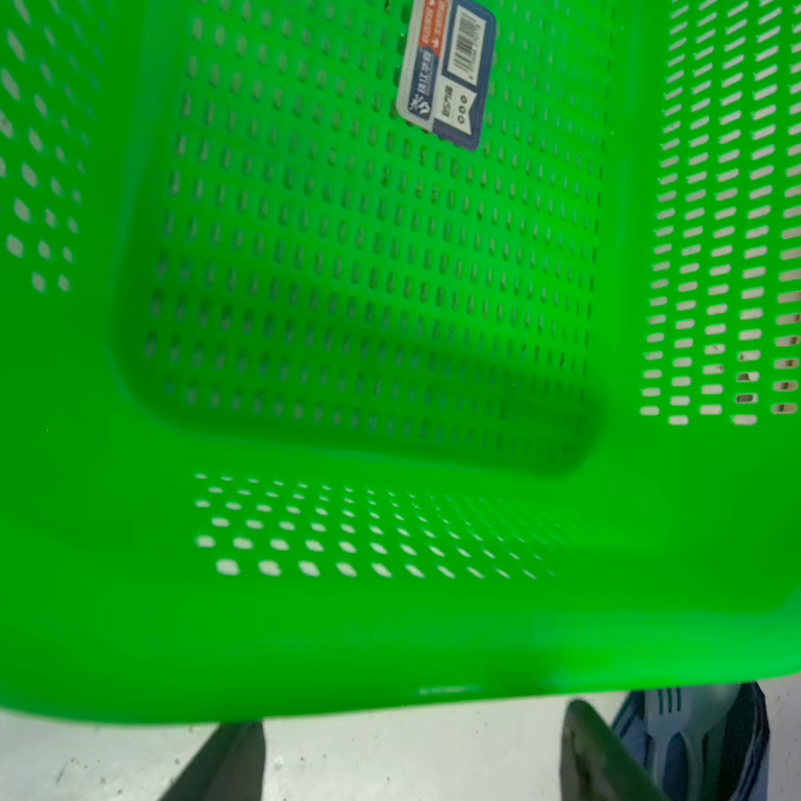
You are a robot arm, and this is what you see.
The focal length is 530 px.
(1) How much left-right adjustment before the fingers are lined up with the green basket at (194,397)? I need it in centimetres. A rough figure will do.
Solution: From here, 7 cm left.
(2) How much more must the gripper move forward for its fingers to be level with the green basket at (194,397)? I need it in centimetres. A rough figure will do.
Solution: The green basket at (194,397): 9 cm.
